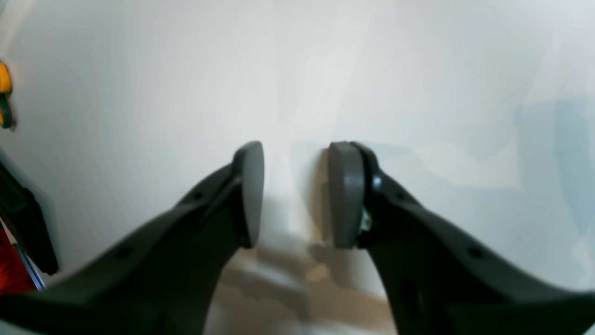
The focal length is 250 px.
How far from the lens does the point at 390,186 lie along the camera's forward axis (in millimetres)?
90

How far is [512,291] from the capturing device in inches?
1.84

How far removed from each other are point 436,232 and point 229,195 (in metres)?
0.06

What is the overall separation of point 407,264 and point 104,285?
0.246ft

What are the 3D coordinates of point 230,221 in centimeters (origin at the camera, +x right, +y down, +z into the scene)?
(-2.6, 1.9, 9.3)

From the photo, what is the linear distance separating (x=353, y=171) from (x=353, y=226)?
21 millimetres

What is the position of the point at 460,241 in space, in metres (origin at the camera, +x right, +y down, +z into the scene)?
(0.039, 0.018, 0.062)

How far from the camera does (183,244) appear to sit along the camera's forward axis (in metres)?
0.07

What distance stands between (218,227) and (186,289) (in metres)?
0.02

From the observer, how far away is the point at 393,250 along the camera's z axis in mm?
82

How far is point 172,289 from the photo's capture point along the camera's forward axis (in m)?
0.07

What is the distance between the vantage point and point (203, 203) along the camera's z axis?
8.0 cm

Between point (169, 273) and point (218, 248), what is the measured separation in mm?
24

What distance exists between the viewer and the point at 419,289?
70mm

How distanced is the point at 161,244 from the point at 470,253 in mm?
73

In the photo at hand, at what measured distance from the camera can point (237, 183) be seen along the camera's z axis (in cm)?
9.1

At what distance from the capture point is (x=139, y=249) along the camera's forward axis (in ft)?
0.19

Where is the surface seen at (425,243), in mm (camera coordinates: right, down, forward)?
(33, 19, 67)
